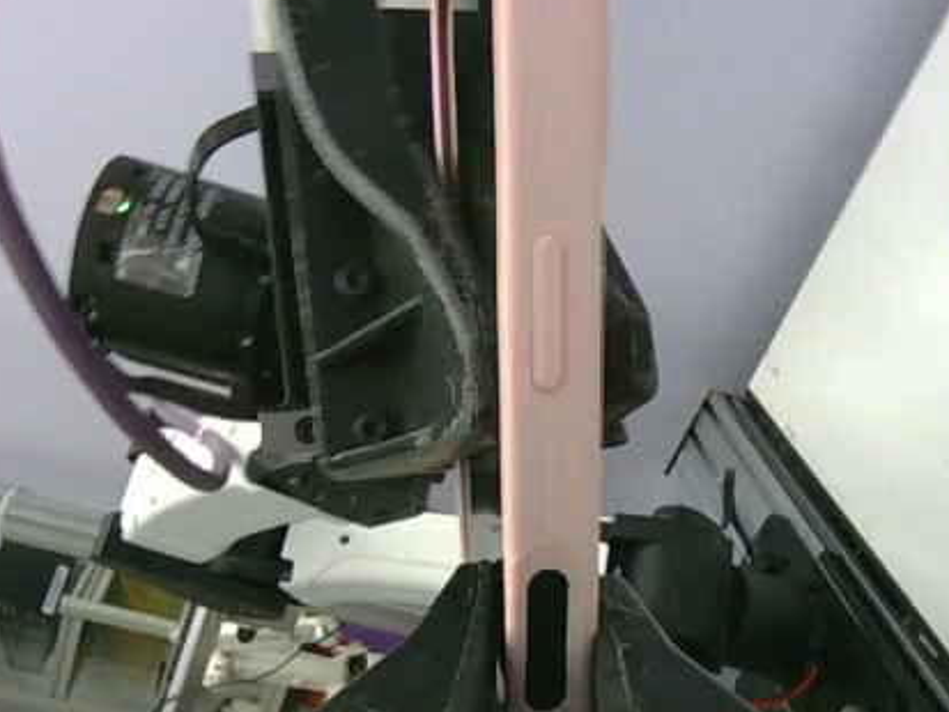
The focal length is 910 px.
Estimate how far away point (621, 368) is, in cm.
12.0
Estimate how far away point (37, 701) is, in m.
2.787
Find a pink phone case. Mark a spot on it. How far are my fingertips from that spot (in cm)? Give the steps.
Where the fingertips would meet: at (547, 588), depth ~ 14.9 cm
Pink phone case: at (552, 31), depth ~ 9.9 cm
Ahead = object depth - fingertip depth = 9.9 - 14.9 = -5.0 cm
Right of the fingertips ~ 0.2 cm
Down from the fingertips ~ -6.8 cm
Total distance = sqrt(ahead**2 + right**2 + down**2) = sqrt((-5.0)**2 + 0.2**2 + (-6.8)**2) = 8.4 cm
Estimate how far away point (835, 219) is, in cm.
73.6
